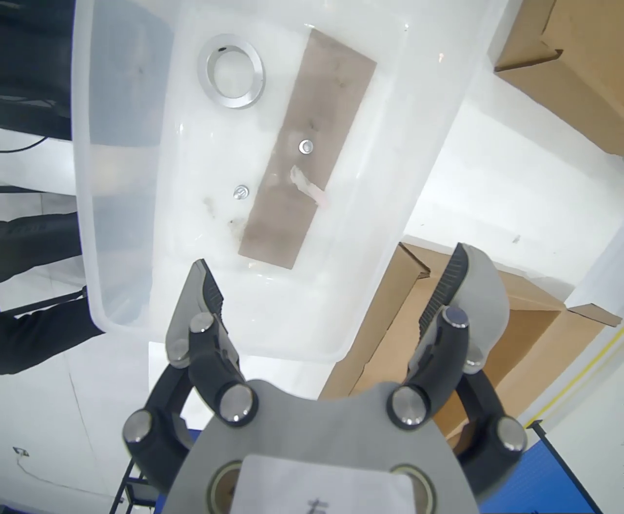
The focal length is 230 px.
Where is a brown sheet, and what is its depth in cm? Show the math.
Position in the image: (332, 88)
Opposite edges: (270, 264), (344, 44)
Apparent span = √((344 - 270)² + (264 - 44)²) = 232 px
Actual span ≈ 21.6 cm
Depth = focal length · actual span / apparent span = 230 · 21.6 / 232 = 21.4 cm
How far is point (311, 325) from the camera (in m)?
0.318
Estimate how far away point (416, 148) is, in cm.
22.8
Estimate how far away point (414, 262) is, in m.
0.235
